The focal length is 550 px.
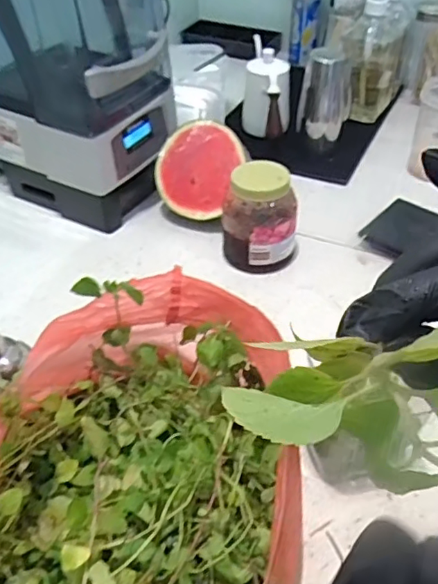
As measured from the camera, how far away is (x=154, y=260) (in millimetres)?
861

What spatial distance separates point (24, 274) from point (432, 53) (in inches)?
36.30

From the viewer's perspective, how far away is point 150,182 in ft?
2.98

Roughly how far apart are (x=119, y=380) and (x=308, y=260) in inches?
16.51

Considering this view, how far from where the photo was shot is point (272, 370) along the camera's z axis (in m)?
0.51

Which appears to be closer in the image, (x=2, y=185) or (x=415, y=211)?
(x=415, y=211)

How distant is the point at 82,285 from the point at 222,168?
44.9cm

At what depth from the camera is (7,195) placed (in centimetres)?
96.2

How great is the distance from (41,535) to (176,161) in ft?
1.91

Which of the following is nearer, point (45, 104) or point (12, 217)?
point (45, 104)

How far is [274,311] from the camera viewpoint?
760 mm

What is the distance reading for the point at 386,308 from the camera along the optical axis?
0.571 ft

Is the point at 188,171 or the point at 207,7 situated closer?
the point at 188,171

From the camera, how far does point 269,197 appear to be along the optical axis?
0.75 metres

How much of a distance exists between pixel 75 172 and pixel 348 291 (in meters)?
0.43

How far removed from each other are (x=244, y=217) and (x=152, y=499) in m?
0.45

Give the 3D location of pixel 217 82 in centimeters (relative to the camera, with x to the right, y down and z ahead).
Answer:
(-0.1, -39.0, 110.0)

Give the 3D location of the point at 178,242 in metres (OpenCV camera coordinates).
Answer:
(-0.063, -0.076, 0.888)

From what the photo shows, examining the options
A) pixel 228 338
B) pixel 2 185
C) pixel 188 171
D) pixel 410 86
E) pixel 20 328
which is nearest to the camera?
pixel 228 338

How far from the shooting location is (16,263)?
837 mm

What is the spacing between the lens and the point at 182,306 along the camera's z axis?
50.4 cm

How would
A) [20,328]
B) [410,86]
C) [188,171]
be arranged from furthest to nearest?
[410,86] > [188,171] > [20,328]

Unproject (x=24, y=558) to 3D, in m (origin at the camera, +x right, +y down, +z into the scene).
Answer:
(-0.148, 0.204, 0.406)
